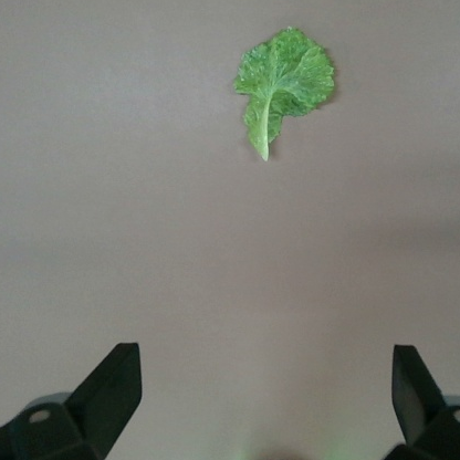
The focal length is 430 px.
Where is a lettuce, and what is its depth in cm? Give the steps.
Position in the image: (285, 74)
Endpoints: (243, 119), (317, 43)
Span in the image = sqrt((317 - 243)**2 + (119 - 43)**2) = 106 px
Actual span ~ 14.0 cm
Depth = focal length * actual span / span in the image = 430 * 14.0 / 106 = 56.8 cm
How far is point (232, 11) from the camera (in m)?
0.565
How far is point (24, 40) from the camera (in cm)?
58.7
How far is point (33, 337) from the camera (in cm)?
68.0
